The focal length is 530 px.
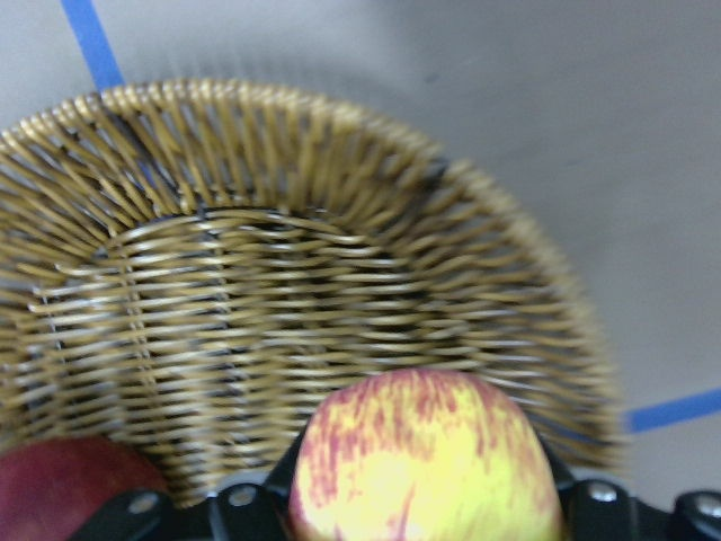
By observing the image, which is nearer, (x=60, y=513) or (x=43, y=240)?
(x=60, y=513)

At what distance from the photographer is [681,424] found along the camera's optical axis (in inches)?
8.21

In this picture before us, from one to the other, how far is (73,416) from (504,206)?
0.606 feet

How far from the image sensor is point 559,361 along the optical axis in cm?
18.1

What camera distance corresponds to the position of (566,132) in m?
0.179

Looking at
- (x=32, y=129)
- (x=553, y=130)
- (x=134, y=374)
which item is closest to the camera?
(x=32, y=129)

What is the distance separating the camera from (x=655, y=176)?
18.2 cm

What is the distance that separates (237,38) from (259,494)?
14.3 cm

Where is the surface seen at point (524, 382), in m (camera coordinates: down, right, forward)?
(0.041, 0.056, 0.192)

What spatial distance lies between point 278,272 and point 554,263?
97 mm

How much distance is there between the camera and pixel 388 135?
0.156 m

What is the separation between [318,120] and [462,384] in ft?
0.281

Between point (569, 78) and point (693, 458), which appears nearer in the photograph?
point (569, 78)

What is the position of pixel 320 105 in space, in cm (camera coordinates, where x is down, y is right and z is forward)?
(-4.8, -1.5, 15.3)

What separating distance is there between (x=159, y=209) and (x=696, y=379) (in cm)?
21.2

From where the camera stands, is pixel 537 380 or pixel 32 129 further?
pixel 537 380

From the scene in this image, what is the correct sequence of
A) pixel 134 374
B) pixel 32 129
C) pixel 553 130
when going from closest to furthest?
pixel 32 129 < pixel 553 130 < pixel 134 374

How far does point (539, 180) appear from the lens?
18.2cm

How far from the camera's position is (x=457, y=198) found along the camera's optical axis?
0.166m

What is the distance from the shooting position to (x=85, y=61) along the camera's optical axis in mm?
184

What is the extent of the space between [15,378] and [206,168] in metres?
0.118

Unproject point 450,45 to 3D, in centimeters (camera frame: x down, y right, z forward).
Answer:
(-7.4, 2.6, 17.4)

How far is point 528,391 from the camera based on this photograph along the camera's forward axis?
0.193 meters
